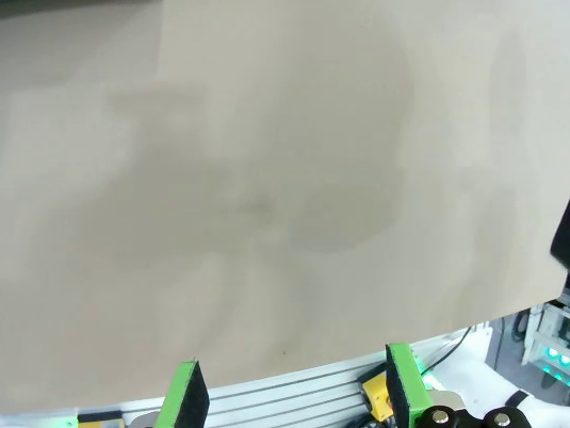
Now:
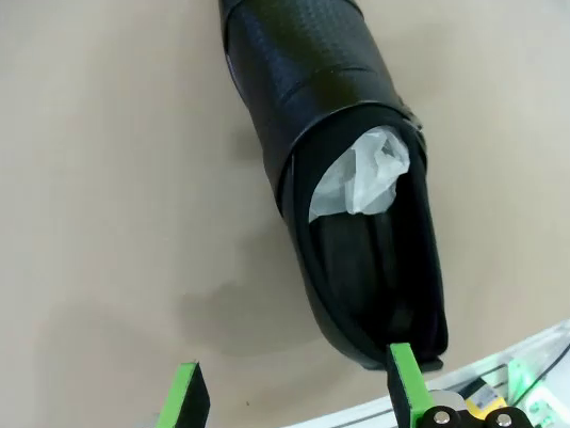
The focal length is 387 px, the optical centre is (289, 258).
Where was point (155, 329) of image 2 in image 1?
[243, 298]
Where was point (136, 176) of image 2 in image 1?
[262, 198]
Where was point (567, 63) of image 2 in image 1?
[503, 179]
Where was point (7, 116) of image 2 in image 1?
[170, 121]
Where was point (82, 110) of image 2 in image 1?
[236, 141]
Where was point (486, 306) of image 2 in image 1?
[420, 312]
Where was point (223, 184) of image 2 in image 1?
[311, 216]
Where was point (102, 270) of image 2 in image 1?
[220, 254]
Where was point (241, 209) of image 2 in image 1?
[316, 234]
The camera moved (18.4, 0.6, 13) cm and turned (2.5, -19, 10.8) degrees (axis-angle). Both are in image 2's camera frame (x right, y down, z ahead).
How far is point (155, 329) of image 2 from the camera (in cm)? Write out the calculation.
Match in image 1: (243, 298)
Lens distortion: too large to triangulate
Estimated depth ≈ 25.1 cm
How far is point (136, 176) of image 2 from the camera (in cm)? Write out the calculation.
Match in image 1: (262, 198)
Lens distortion: too large to triangulate
Estimated depth ≈ 23.0 cm
